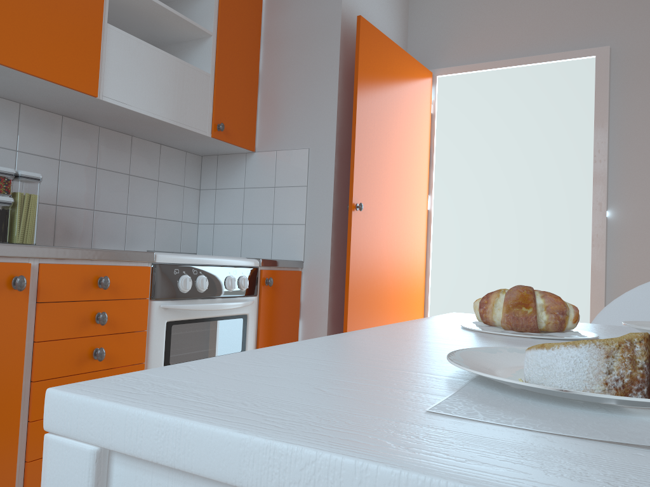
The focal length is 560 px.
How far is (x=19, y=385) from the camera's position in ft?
4.76

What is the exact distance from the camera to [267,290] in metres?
2.44

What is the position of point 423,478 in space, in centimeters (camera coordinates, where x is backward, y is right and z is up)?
(-20, 4, -9)

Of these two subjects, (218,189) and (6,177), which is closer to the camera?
(6,177)

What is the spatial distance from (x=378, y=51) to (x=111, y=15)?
125 cm

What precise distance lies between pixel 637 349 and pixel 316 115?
2.50 m

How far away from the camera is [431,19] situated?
344 cm

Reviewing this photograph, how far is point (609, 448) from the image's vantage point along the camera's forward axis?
0.24 m

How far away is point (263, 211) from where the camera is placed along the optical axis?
9.32 feet

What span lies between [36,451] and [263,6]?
7.67 feet

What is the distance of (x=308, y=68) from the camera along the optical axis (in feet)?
9.10

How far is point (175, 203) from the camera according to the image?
2898 mm

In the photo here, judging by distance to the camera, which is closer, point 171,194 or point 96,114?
point 96,114

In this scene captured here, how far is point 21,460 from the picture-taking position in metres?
1.47

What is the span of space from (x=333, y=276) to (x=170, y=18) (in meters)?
1.36

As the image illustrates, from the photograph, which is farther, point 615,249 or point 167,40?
point 615,249

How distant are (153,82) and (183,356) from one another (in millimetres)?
1105

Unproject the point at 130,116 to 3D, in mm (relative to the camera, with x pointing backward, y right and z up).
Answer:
(-2288, -723, 490)

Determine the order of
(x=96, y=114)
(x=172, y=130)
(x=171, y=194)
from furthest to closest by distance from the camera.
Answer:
(x=171, y=194) → (x=172, y=130) → (x=96, y=114)

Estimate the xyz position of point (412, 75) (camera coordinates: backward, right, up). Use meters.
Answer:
(-3.12, 0.58, 0.90)

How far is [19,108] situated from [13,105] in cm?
3

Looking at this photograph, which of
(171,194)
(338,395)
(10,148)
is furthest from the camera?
(171,194)

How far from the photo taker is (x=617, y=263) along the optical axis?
9.39 feet
